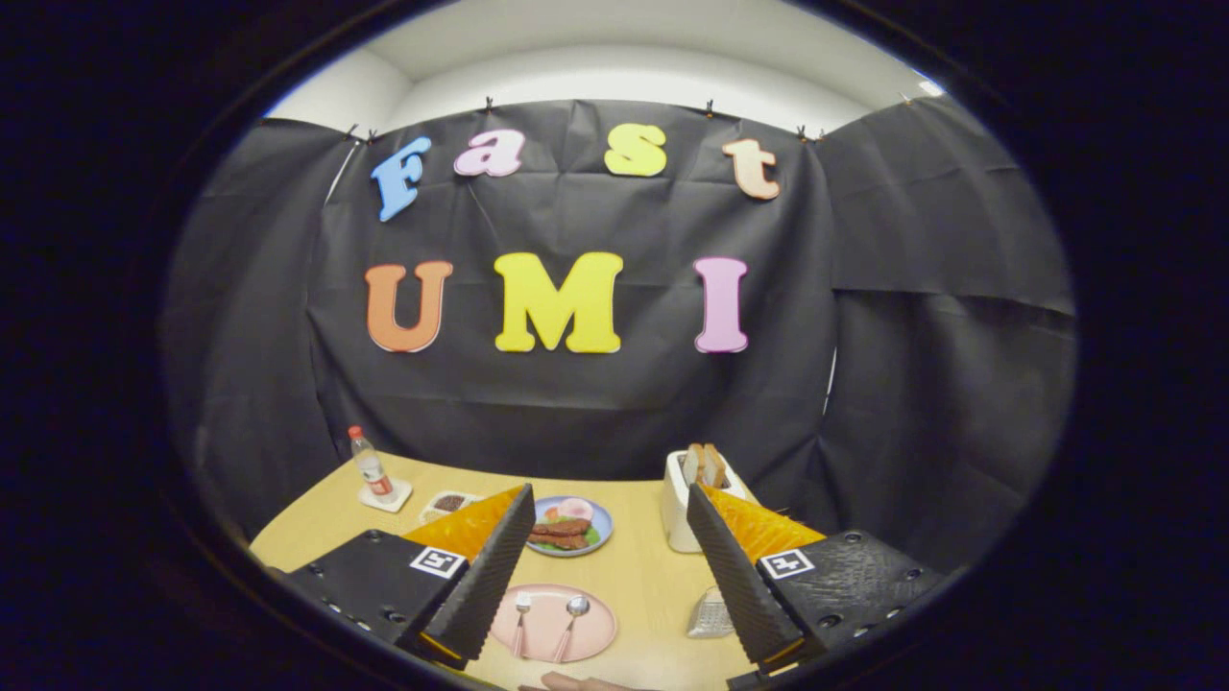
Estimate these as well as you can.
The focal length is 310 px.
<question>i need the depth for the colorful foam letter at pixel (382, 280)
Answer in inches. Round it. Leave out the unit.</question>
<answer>28</answer>
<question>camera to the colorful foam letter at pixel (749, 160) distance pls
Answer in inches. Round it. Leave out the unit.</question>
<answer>30</answer>
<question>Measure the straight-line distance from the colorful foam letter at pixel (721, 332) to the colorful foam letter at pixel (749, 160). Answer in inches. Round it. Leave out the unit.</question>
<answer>27</answer>
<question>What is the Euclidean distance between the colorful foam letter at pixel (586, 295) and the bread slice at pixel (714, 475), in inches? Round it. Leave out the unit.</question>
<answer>23</answer>
